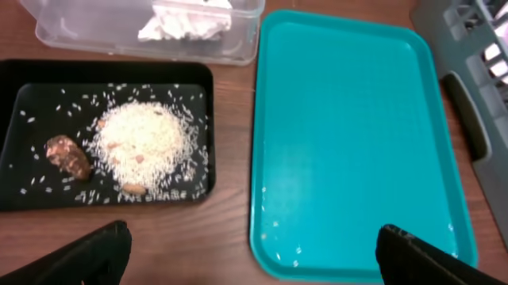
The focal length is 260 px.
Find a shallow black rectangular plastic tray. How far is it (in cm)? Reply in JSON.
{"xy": [34, 79], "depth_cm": 33.6}
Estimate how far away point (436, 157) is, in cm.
39.1
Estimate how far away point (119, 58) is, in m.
0.373
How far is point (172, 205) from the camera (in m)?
0.317
